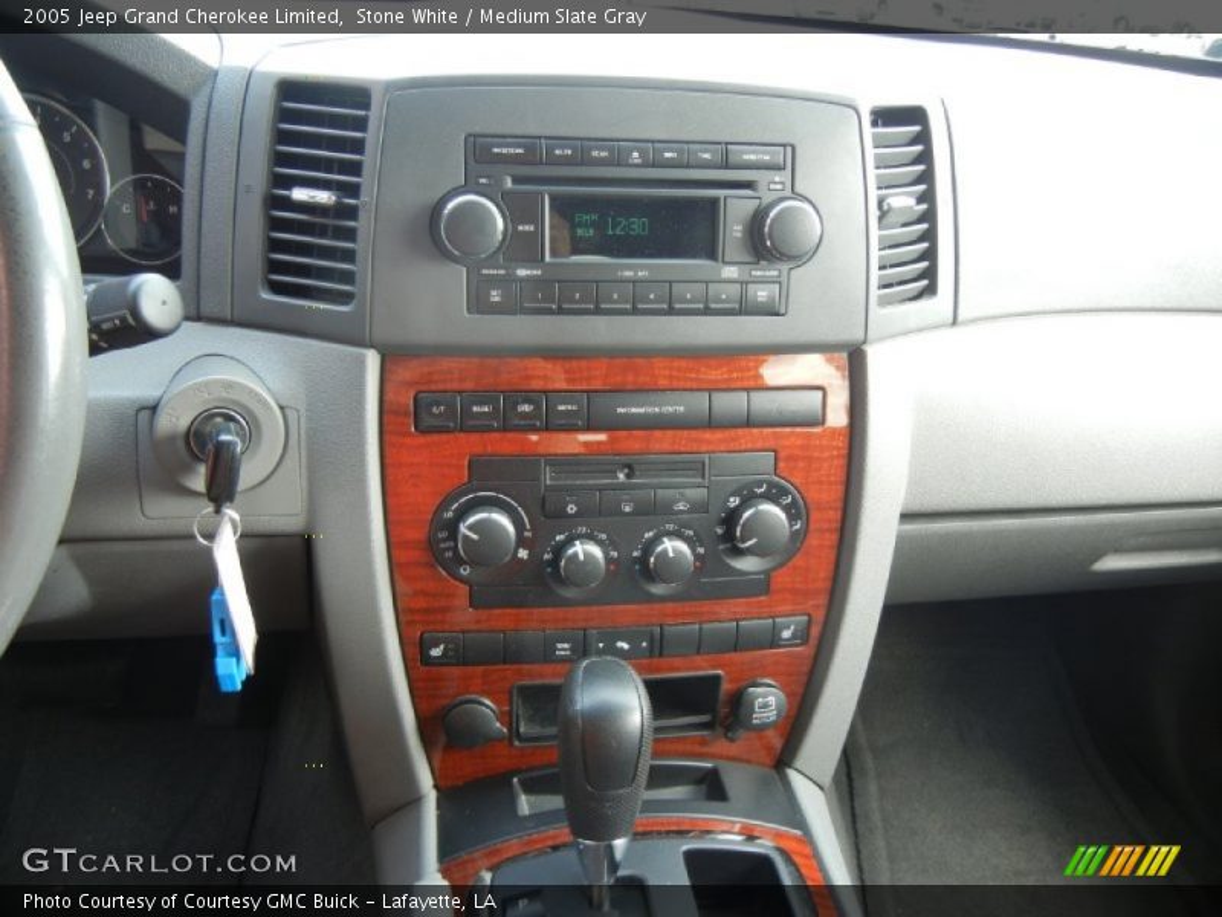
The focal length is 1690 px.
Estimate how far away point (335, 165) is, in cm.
91.2
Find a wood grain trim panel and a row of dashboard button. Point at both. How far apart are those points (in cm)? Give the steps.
Wood grain trim panel: pixel (451, 460), depth ≈ 94.5 cm
Row of dashboard button: pixel (613, 642), depth ≈ 99.5 cm
Difference in the image plane ≈ 14.0 cm
Depth difference = 99.5 - 94.5 = 5.0 cm
Total distance = √(difference in the image plane² + depth difference²) = √(14.0² + 5.0²) = 14.9 cm
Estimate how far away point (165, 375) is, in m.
0.928
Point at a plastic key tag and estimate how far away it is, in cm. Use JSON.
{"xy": [234, 589], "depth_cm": 88.7}
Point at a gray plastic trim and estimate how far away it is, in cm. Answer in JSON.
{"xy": [856, 561], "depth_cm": 100.7}
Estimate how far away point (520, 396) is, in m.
0.936
